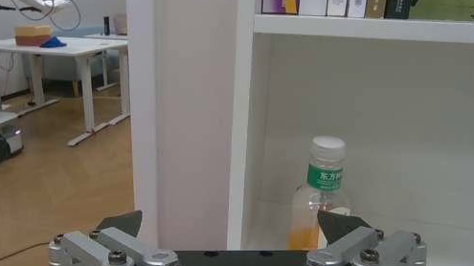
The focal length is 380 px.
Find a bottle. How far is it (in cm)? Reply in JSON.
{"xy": [321, 193], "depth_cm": 45.2}
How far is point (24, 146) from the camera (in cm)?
286.0
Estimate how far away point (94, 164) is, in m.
2.608
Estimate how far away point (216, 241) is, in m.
0.798
